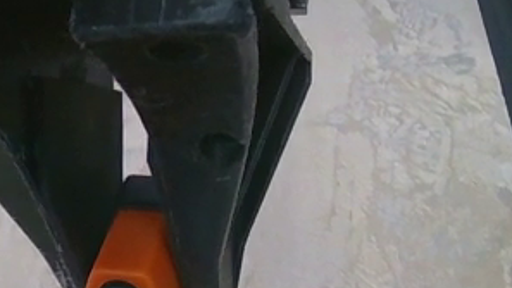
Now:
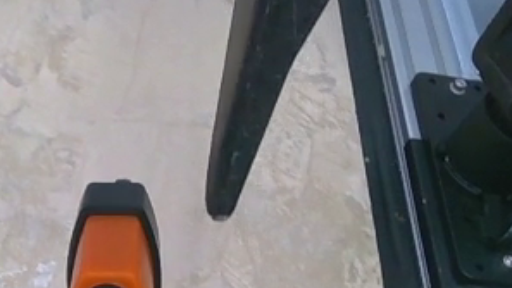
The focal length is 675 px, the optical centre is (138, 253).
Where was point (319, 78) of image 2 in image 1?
[454, 59]
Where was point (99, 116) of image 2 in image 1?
hidden
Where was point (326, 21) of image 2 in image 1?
out of view
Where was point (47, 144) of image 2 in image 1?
hidden
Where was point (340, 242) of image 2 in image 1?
[496, 241]
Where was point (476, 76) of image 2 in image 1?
out of view
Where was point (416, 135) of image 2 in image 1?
out of view
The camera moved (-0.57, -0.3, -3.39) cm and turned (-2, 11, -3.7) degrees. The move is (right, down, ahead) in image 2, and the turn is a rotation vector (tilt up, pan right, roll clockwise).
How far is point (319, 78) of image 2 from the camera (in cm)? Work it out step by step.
Same point in image 1: (454, 59)
Lens distortion: small
Without the rotation = (454, 59) rotated by (2, -11, 3.7) degrees = (321, 63)
Shift in y = 63 - 78 = -15 px
Pixels from centre = 63 - 253 = -190 px
Depth = (focal length * move down - pixels from centre * move ahead) / shift = (675 * (-0.3) - (-190) * (-3.39)) / (-15) = (-202.5 - 644.1) / (-15) = -846.6 / (-15) = 56.4 cm
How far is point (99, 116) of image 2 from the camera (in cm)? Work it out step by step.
Same point in image 1: hidden, so can't triangulate
Estimated depth: about 49.3 cm
